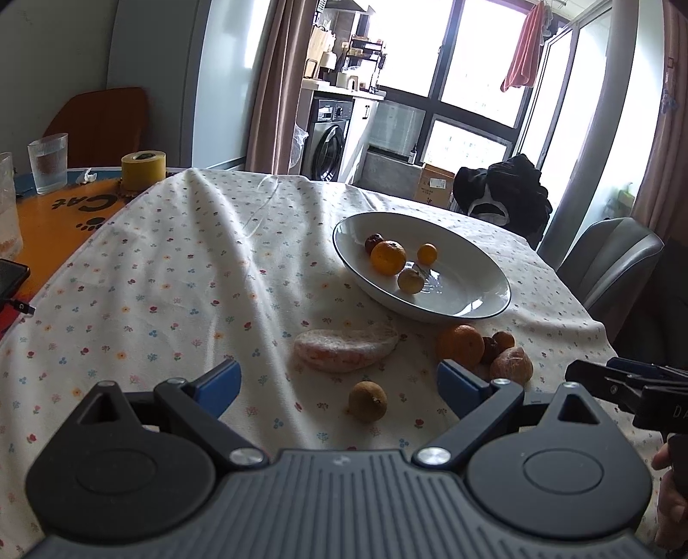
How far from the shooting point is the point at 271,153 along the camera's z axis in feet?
3.960

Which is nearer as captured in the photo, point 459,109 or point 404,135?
point 459,109

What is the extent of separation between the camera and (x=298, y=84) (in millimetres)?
1134

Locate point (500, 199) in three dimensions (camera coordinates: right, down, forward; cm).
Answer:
(65.4, -35.5, 115.2)

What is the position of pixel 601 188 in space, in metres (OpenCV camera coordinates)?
(1.111, -0.414, 0.969)

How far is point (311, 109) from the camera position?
1.473 metres

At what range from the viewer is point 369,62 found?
229.0 centimetres

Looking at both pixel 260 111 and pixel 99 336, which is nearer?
pixel 99 336

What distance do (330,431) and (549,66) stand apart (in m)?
2.724

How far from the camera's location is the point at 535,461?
0.165 ft

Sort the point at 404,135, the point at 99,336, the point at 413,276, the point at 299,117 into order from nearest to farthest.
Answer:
the point at 99,336, the point at 413,276, the point at 299,117, the point at 404,135

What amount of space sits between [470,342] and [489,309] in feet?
0.246

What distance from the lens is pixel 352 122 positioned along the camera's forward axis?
209.2 cm

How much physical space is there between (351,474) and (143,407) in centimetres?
6.9

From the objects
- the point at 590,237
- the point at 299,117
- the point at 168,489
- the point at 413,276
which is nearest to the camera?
the point at 168,489

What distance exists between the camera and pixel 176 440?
59 mm

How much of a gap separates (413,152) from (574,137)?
5.351 feet

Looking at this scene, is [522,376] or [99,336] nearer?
[99,336]

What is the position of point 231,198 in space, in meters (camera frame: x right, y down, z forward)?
(-0.162, -0.132, 0.446)

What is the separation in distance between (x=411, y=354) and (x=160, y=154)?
0.491 meters

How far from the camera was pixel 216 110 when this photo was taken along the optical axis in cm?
88.9

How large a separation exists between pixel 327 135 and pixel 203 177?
4.717ft

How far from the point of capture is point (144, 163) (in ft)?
1.333
